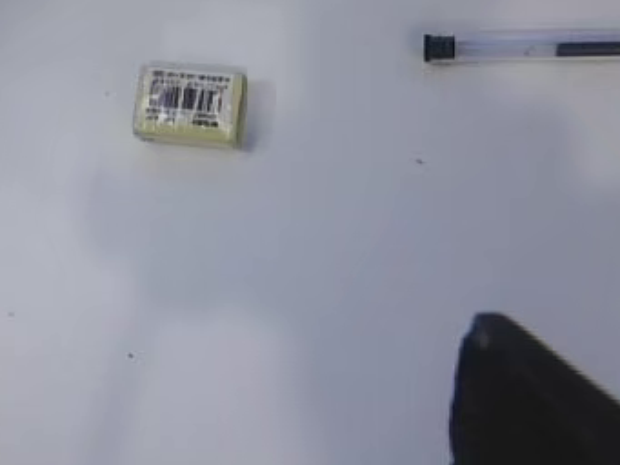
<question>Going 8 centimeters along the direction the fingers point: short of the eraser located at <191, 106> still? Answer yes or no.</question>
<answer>yes</answer>
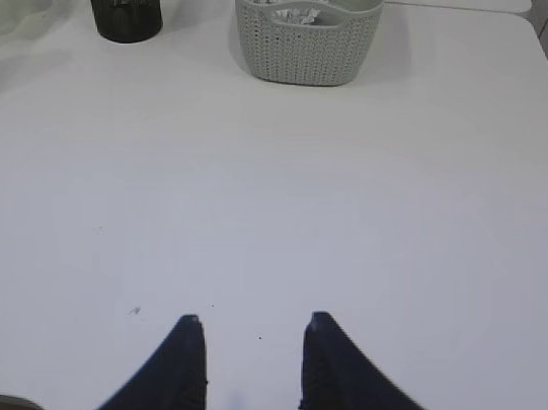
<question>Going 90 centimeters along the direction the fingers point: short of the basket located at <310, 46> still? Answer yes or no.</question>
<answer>no</answer>
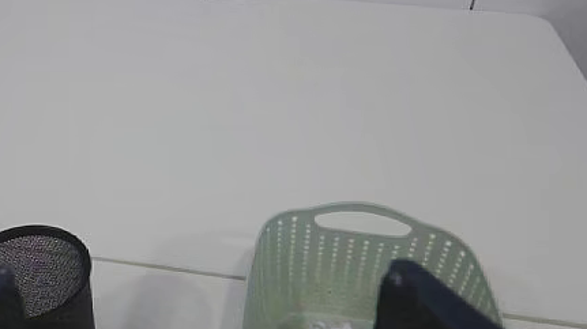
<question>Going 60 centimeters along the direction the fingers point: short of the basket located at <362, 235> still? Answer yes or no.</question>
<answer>no</answer>
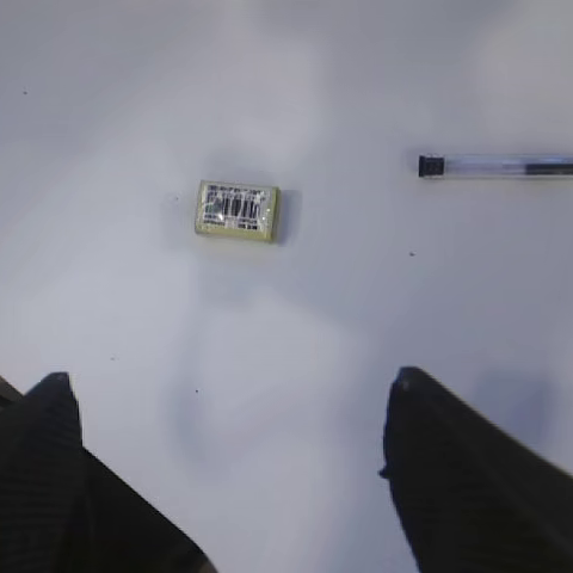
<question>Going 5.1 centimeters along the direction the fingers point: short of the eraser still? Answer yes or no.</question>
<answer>yes</answer>
